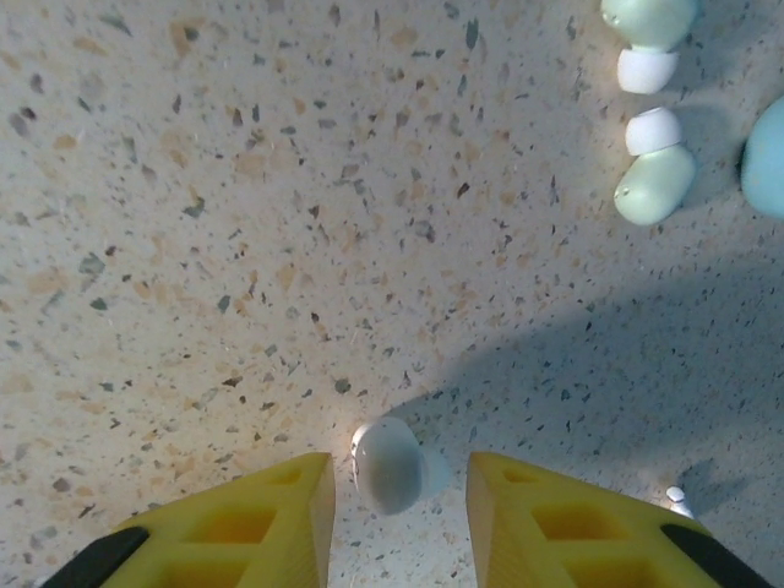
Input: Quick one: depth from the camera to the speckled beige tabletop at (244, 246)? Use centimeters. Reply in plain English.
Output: The speckled beige tabletop at (244, 246) lies at roughly 8.3 cm from the camera.
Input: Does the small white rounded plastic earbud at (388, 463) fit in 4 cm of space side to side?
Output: yes
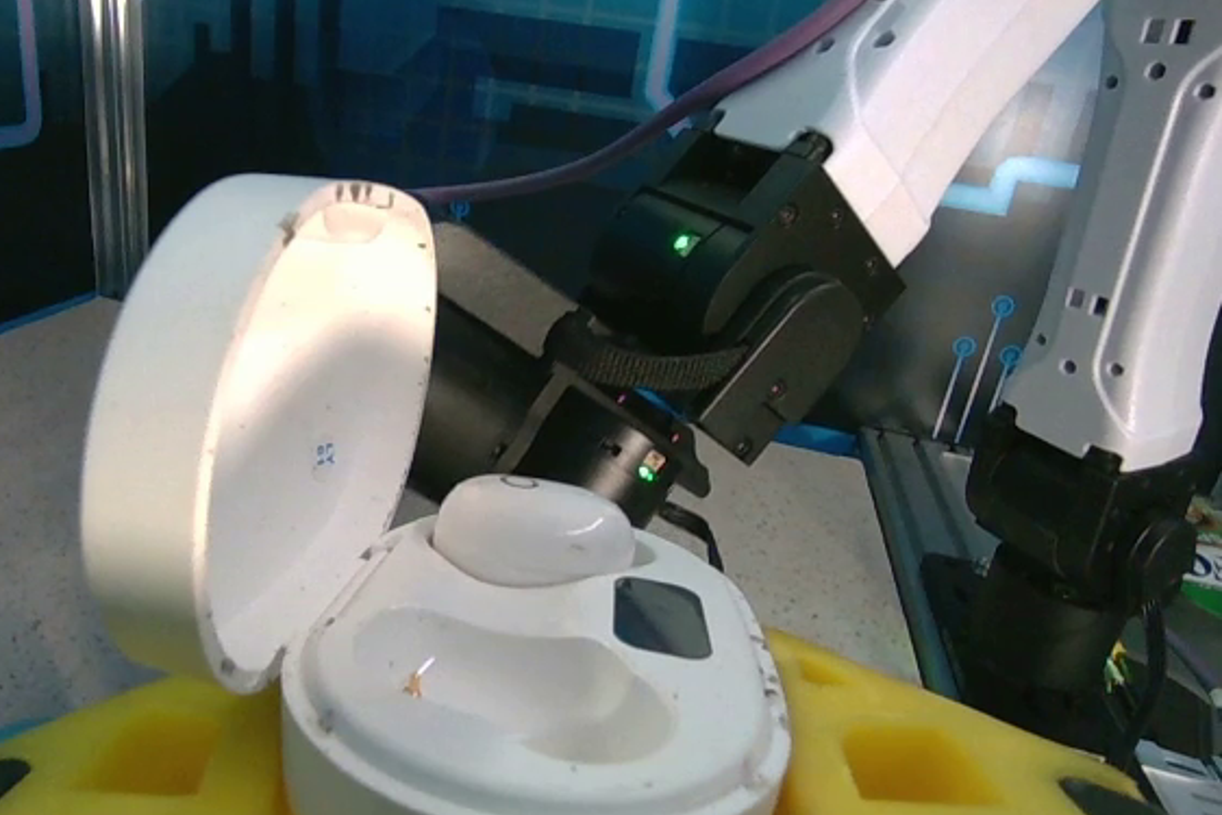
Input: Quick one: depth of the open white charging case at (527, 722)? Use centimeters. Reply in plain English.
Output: The open white charging case at (527, 722) lies at roughly 5.9 cm from the camera.
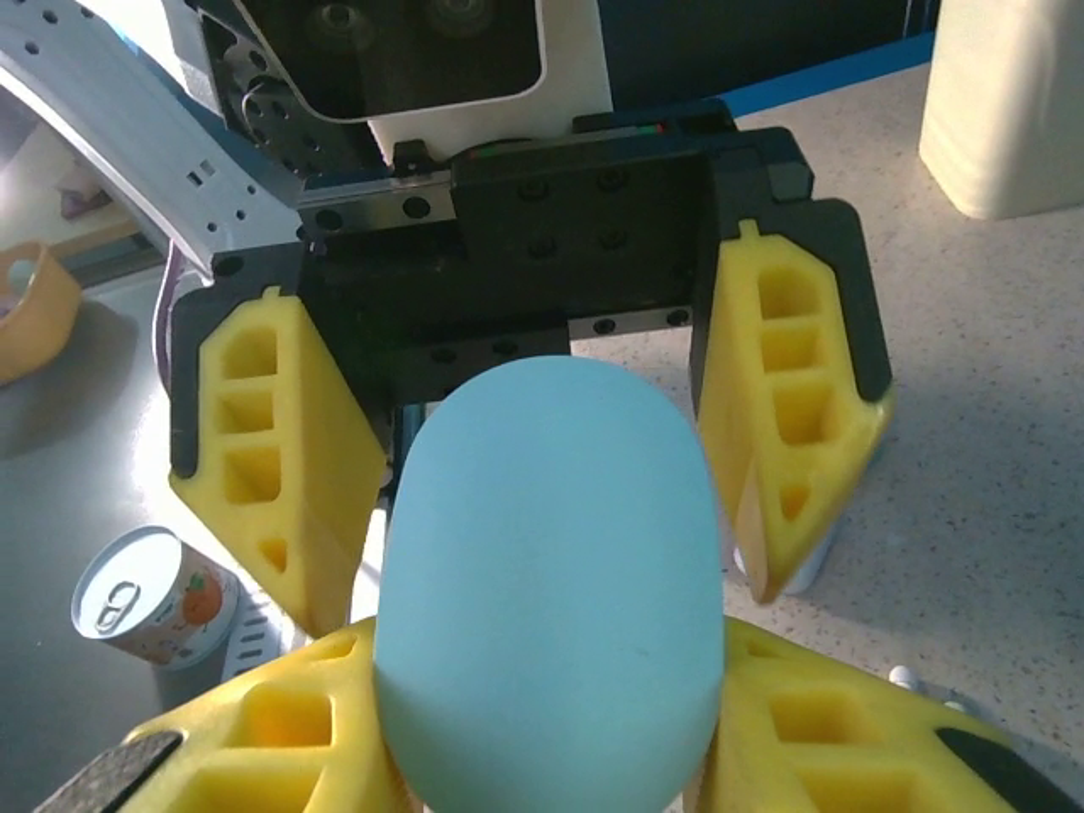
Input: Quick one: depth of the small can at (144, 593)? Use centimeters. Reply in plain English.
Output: The small can at (144, 593) lies at roughly 40.1 cm from the camera.
